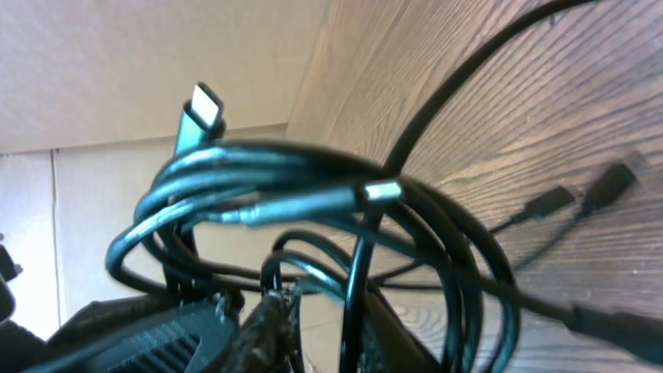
The range from the camera to the surface at column 484, row 148 is 33.1 cm.
The distance from the camera to the surface at column 557, row 238 is 27.7 cm.
The distance from the camera to the surface at column 626, row 28 is 20.7 cm.
From the lens, the surface at column 487, row 135 is about 32.4 cm away.
Of the surface at column 509, row 73 and the surface at column 33, row 104, the lower depth value goes to the surface at column 509, row 73.
The z-distance from the camera to the surface at column 438, row 155 is 39.9 cm.
